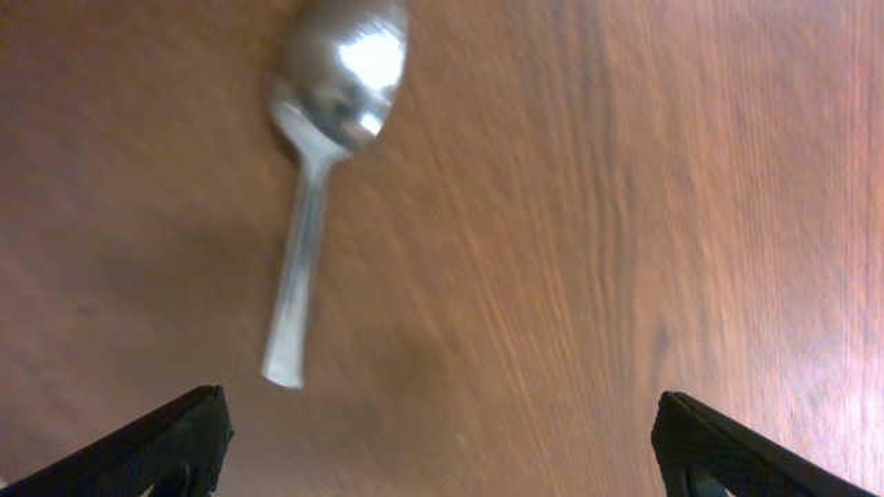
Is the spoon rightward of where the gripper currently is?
no

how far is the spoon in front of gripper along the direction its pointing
100 mm more.

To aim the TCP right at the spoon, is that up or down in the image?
Up, as the camera sees it.

